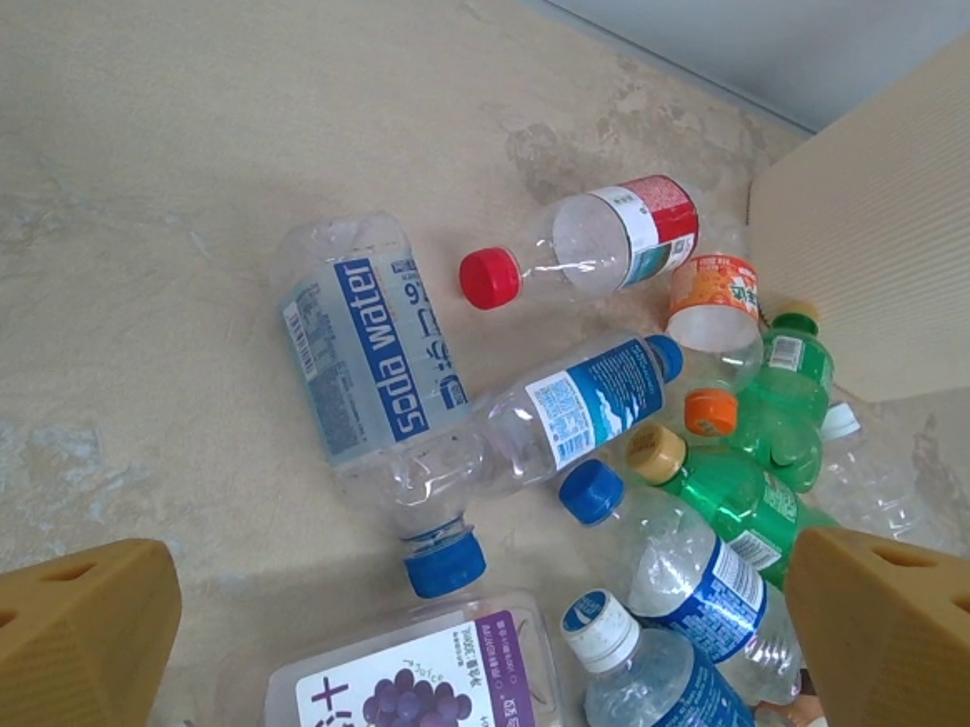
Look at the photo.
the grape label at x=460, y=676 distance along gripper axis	93 millimetres
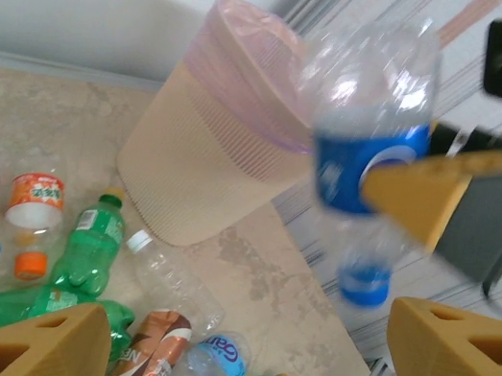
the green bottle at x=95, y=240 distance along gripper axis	290 millimetres
